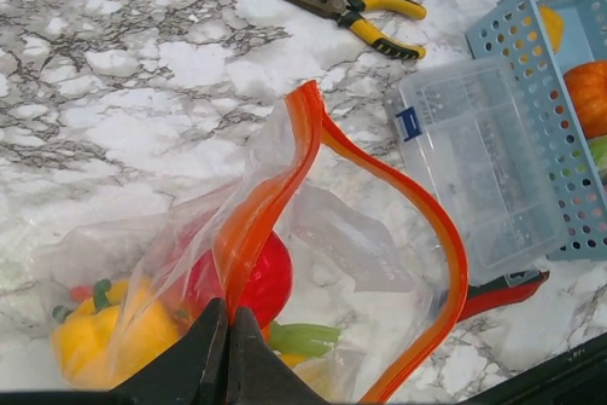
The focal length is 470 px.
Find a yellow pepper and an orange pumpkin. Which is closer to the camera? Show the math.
Yellow pepper: pixel (95, 362), depth ~ 26.4 cm
Orange pumpkin: pixel (597, 84), depth ~ 49.4 cm
Compare the depths: 26.4 < 49.4
Closer to the camera: yellow pepper
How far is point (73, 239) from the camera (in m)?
0.348
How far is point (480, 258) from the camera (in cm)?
42.7
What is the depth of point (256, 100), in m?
0.412
